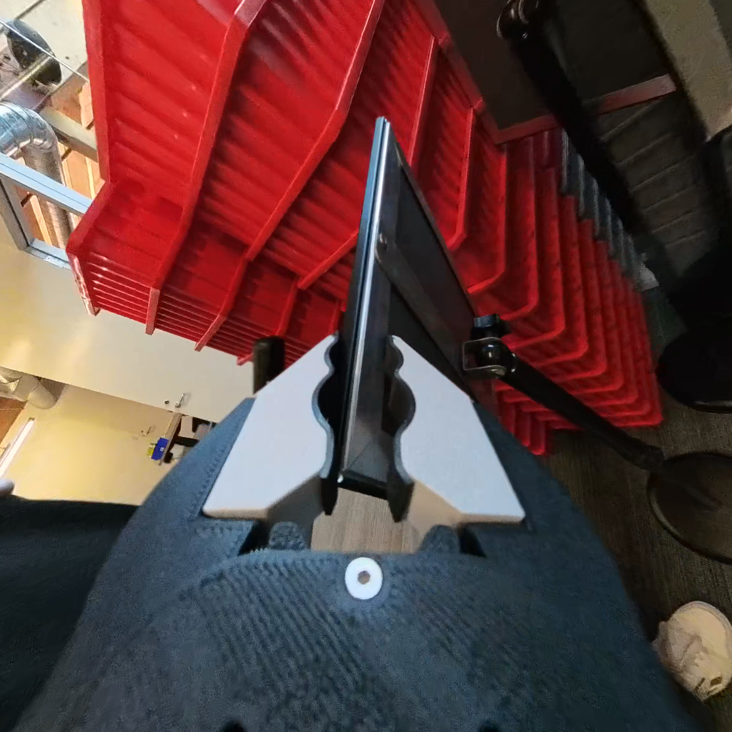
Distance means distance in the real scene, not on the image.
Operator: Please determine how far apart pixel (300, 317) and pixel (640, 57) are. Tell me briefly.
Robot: Around 52.0 centimeters.
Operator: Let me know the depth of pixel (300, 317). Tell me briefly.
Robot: Depth: 55.9 centimeters.
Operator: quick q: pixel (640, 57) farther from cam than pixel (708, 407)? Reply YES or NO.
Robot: NO
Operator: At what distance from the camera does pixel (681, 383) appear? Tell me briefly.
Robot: 84.0 centimeters.
